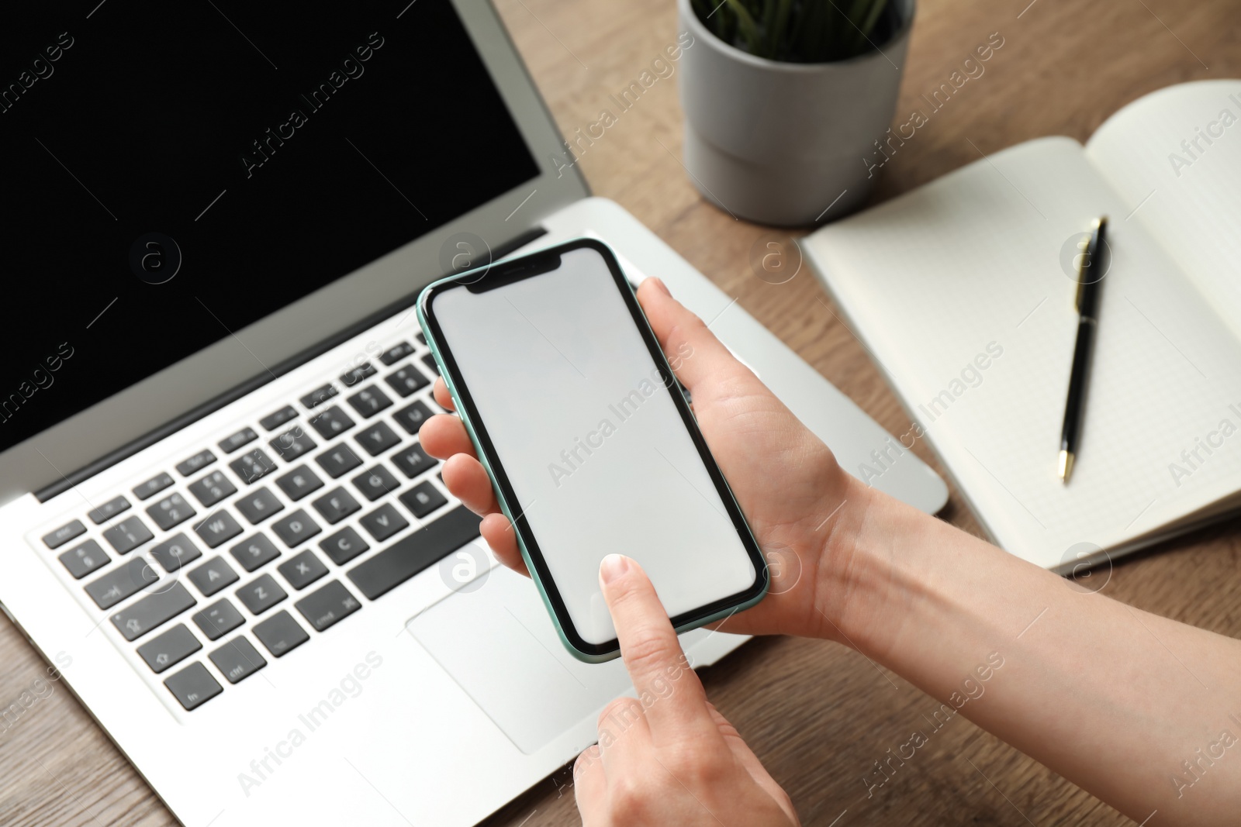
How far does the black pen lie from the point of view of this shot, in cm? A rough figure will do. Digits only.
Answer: 56
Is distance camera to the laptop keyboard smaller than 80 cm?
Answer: Yes.
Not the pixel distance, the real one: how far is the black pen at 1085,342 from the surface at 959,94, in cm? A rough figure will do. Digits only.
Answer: 18
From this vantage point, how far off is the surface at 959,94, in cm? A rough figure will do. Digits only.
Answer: 67
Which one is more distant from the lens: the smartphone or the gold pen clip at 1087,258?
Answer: gold pen clip
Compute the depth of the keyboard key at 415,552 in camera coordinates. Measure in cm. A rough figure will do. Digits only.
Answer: 50
